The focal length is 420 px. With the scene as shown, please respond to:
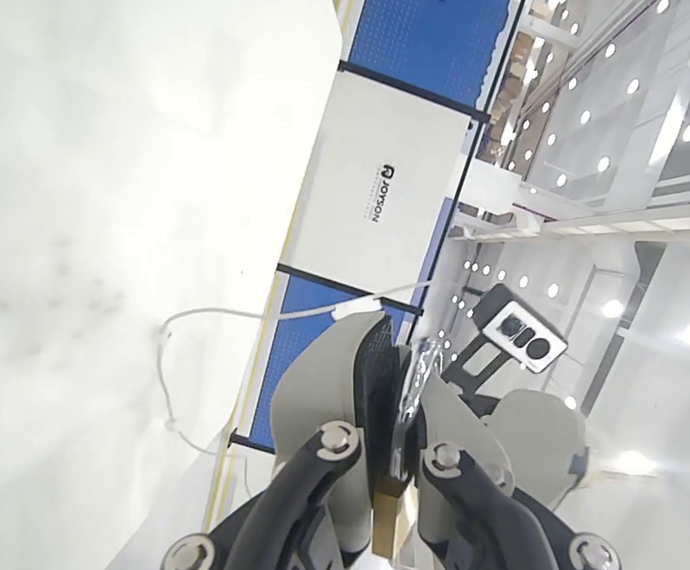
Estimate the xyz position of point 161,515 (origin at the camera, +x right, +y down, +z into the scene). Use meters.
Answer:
(-1.123, 1.379, 2.420)

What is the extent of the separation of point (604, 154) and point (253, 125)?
9.32m

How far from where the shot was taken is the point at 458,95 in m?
2.97

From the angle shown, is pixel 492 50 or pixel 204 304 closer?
pixel 204 304

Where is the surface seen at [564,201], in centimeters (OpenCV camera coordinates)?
(446.8, -173.3, 824.3)

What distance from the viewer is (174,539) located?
108.61 inches

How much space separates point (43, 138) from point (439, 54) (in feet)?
10.58

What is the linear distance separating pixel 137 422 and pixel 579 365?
9.03m

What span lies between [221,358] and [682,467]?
302.23 inches

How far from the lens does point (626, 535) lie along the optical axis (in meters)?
5.74

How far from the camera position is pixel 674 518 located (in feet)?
16.94

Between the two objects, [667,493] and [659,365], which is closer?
[667,493]

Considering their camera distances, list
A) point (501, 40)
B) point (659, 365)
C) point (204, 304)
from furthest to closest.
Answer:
point (659, 365) → point (501, 40) → point (204, 304)

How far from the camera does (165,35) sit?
0.795 ft

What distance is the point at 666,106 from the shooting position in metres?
6.76

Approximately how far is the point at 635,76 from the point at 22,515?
394.84 inches

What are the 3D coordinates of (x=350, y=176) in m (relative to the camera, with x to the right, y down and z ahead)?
(0.046, -0.772, 3.160)

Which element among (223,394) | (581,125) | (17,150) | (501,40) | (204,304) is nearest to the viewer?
(17,150)

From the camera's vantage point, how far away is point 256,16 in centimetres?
33.3

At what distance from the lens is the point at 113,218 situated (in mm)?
246

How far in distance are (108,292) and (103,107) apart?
0.10m

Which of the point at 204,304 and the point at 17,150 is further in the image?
the point at 204,304

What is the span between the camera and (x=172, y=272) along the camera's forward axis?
1.086 ft
